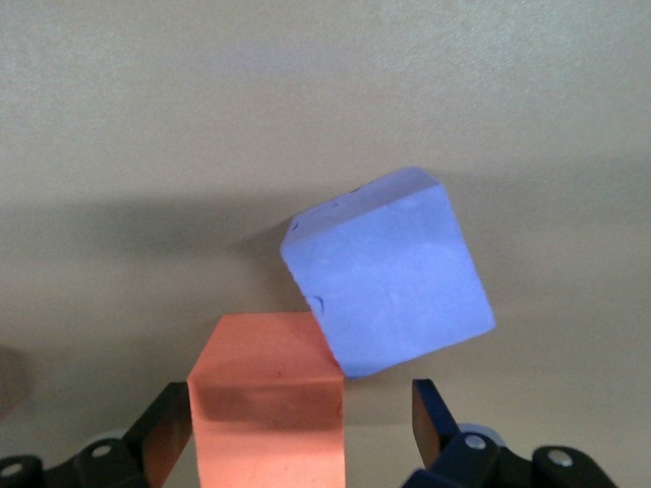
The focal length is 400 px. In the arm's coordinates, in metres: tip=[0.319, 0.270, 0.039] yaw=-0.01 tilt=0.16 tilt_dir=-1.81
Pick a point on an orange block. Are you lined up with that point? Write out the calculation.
Orange block: at (265, 380)
Spot straight below the gripper: (302, 388)
Gap right in the picture ≈ -0.012 m
Gap up in the picture ≈ 0.013 m
Picture right, in the arm's axes = (cos(yaw), sin(yaw)) = (cos(-0.01), sin(-0.01)) = (1.000, -0.010)
Picture up, in the arm's axes = (-sin(yaw), cos(yaw)) = (0.010, 1.000)
Move = gap right × picture right + gap up × picture up = -0.012 × (1.000, -0.010) + 0.013 × (0.010, 1.000) = (-0.012, 0.013) m
Goal = tip + move = (0.319, 0.270) + (-0.012, 0.013) = (0.307, 0.283) m
Length of the move = √((-0.012)² + 0.013²) = 0.018 m
Lined up (within 0.02 m)? 0.018 < 0.02, so yes
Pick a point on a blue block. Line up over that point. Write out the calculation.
Blue block: at (378, 259)
Spot straight below the gripper: (302, 388)
Gap right in the picture ≈ 0.029 m
Gap up in the picture ≈ 0.060 m
Picture right, in the arm's axes = (cos(yaw), sin(yaw)) = (cos(-0.01), sin(-0.01)) = (1.000, -0.010)
Picture up, in the arm's axes = (-sin(yaw), cos(yaw)) = (0.010, 1.000)
Move = gap right × picture right + gap up × picture up = 0.029 × (1.000, -0.010) + 0.060 × (0.010, 1.000) = (0.030, 0.060) m
Goal = tip + move = (0.319, 0.270) + (0.030, 0.060) = (0.349, 0.330) m
Length of the move = √(0.030² + 0.060²) = 0.067 m
Lined up before moving (within 0.02 m)? 0.067 ≥ 0.02, so no
